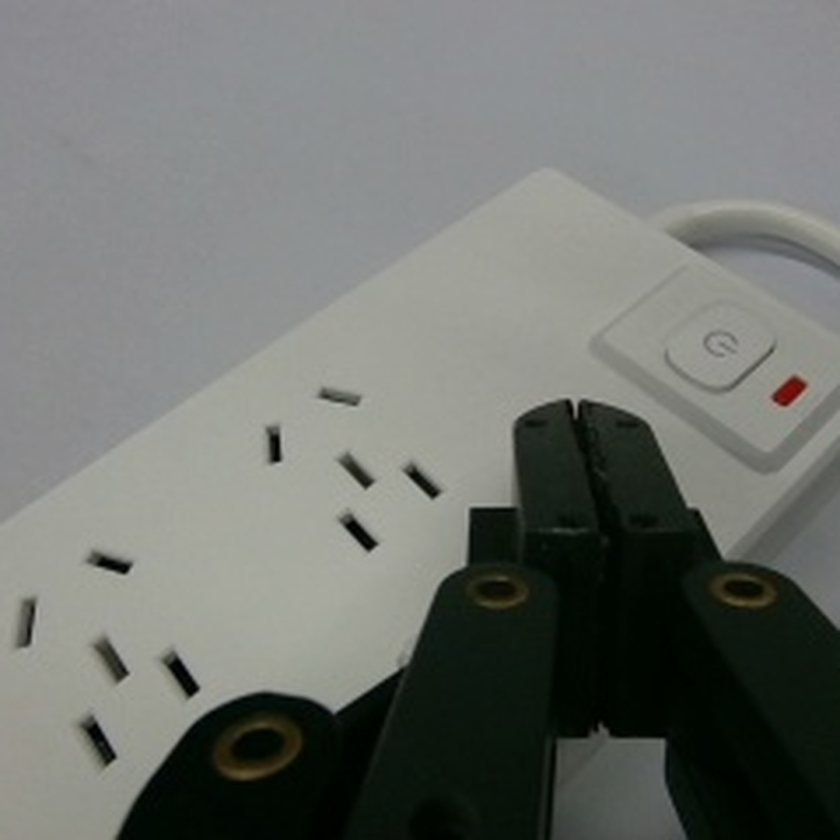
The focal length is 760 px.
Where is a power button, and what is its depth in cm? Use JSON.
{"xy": [719, 344], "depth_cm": 12.7}
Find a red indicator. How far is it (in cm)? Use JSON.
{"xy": [792, 390], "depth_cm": 12.1}
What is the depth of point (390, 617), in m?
0.106
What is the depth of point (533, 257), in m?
0.146
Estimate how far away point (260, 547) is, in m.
0.113
